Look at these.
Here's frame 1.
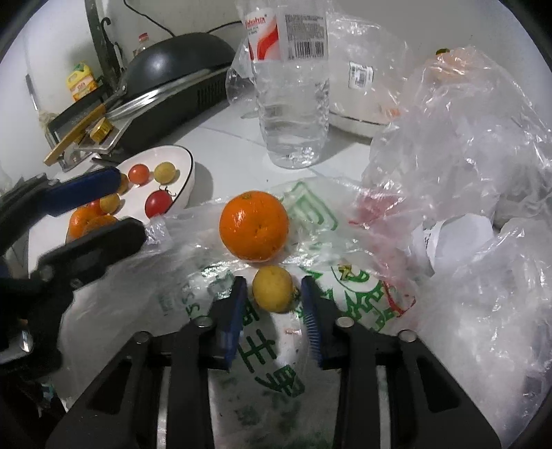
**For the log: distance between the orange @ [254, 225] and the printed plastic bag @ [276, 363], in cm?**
Roughly 8.0cm.

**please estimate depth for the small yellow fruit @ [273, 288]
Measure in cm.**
11.0cm or so.

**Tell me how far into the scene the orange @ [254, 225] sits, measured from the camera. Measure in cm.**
Estimated at 11.8cm.

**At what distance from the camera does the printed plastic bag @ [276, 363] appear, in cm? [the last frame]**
I'd say 10.1cm.

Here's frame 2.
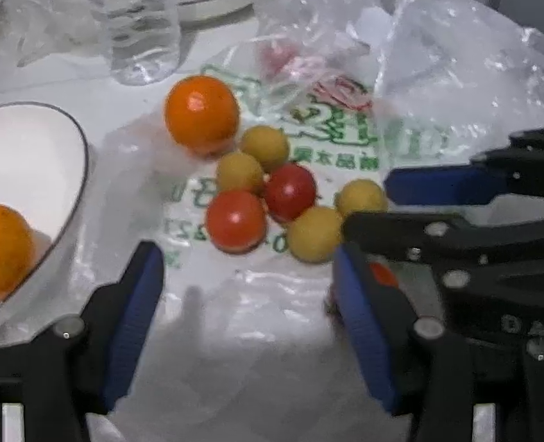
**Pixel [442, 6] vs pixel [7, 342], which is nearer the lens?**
That's pixel [7, 342].

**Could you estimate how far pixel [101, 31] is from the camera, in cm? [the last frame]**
Roughly 25.0cm.

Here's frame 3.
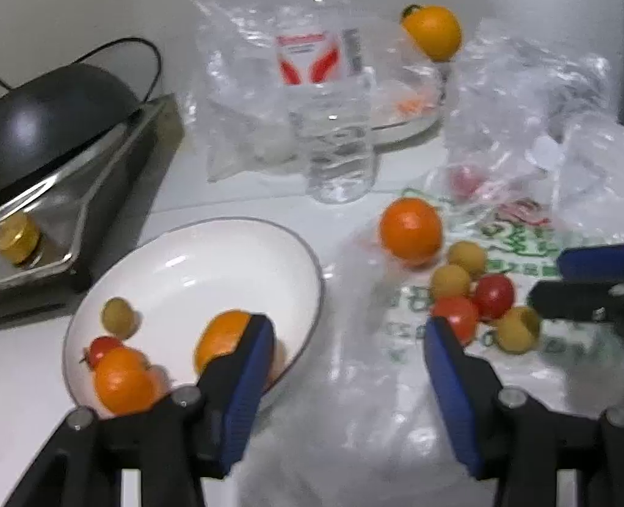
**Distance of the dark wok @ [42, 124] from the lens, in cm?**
Somewhere near 32.0cm.

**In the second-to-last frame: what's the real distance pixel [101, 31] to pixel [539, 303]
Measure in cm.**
approx 30.5cm

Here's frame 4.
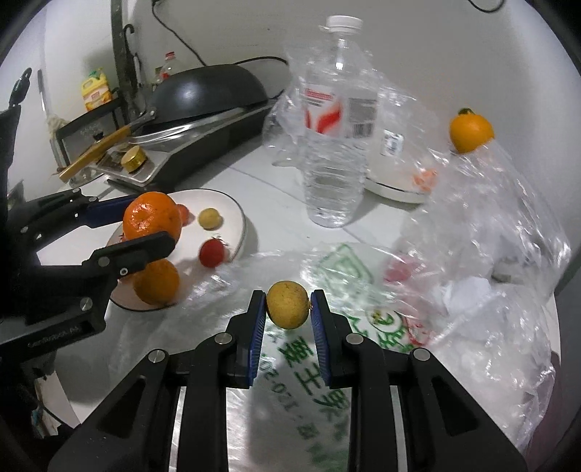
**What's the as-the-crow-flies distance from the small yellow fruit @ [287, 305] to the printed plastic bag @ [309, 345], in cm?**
About 7.4cm apart.

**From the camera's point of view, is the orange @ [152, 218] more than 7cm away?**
Yes

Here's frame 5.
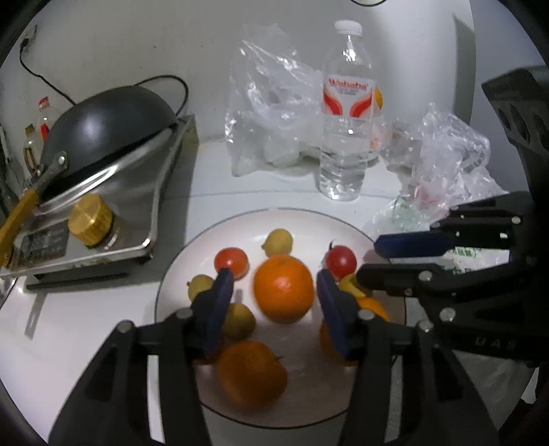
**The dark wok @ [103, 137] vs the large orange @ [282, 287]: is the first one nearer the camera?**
No

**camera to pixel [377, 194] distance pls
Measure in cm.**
Pixel [377, 194] sits about 27.1cm away.

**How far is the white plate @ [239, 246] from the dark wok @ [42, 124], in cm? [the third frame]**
Roughly 29.0cm.

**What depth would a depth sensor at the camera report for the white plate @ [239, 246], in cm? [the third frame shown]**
I'd say 27.0cm.

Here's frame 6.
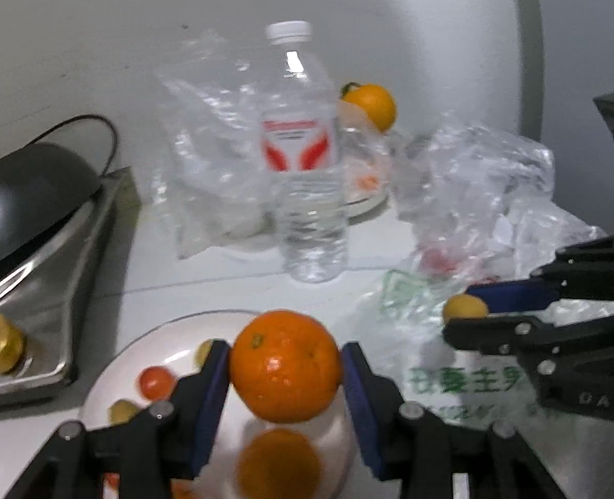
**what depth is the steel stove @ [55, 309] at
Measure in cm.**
17.2cm from the camera.

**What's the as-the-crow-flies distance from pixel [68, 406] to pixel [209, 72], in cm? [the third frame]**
About 32.5cm, straight-line.

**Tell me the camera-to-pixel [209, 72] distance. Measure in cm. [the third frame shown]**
Approximately 33.8cm.

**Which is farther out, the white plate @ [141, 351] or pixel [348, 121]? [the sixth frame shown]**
Pixel [348, 121] is the farther one.

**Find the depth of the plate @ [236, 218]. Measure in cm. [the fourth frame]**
It's 23.1cm away.

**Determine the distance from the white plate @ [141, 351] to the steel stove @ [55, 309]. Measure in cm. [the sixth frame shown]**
Best guess: 7.5cm.

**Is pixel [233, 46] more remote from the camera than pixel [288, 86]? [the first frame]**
Yes

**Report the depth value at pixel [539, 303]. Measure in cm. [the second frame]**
Around 7.6cm.

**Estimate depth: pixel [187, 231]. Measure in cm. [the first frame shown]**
Depth: 13.3cm.

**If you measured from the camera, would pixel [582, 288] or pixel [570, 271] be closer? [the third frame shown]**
Should be pixel [582, 288].

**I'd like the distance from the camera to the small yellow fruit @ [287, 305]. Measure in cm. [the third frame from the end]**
Somewhere near 10.8cm.

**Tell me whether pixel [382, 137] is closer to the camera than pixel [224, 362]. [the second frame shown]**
No

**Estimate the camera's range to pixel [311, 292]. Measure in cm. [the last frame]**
Roughly 28.6cm from the viewpoint.

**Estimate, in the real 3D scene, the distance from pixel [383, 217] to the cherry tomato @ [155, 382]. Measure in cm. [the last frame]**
Around 31.4cm, point to point.

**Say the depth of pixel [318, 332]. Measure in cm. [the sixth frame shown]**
Depth: 11.2cm.

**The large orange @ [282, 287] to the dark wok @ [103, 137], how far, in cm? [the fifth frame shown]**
Estimated: 28.7cm.

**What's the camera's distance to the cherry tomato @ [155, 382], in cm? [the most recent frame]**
17.7cm or so.

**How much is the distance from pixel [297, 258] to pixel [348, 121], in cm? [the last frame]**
Estimated: 18.3cm.

